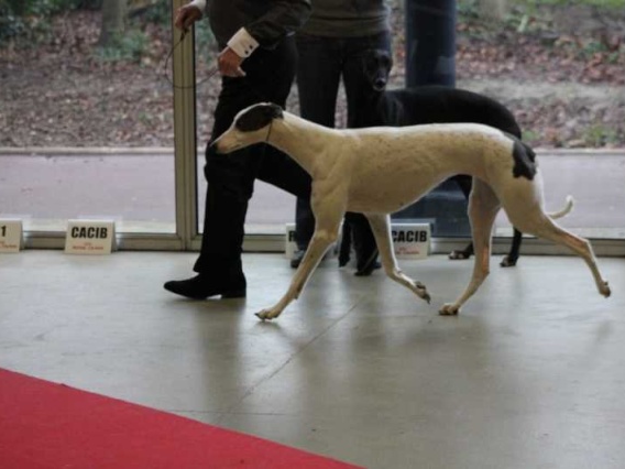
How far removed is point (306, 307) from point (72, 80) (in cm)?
297

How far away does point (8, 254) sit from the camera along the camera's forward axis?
9807 millimetres

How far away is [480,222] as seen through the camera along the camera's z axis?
7422 millimetres

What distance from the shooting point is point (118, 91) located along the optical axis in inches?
398

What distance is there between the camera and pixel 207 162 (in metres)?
7.61

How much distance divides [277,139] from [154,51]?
9.86 feet

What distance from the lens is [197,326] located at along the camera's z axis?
7.16 metres

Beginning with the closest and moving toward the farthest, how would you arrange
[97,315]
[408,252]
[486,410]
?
[486,410] < [97,315] < [408,252]

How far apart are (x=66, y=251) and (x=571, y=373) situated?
4308 mm

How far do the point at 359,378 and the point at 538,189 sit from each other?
137 cm

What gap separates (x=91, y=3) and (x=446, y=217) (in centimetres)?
205

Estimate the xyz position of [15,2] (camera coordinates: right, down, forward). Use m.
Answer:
(-1.48, -1.16, 10.14)

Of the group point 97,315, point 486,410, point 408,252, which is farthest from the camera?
point 408,252

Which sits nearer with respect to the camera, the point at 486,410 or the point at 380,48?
the point at 486,410

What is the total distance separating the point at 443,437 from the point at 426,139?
86.7 inches

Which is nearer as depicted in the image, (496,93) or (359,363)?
(359,363)

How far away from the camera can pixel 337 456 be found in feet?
16.1

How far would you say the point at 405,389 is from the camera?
19.1 ft

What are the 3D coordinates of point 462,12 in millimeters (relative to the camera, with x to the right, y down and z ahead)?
(708, -1045, 9545)

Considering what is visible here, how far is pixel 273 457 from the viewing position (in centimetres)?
486

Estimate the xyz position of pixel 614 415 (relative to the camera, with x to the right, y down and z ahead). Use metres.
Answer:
(0.80, 0.48, 5.33)

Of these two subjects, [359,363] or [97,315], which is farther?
[97,315]

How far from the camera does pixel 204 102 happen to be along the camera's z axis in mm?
9892
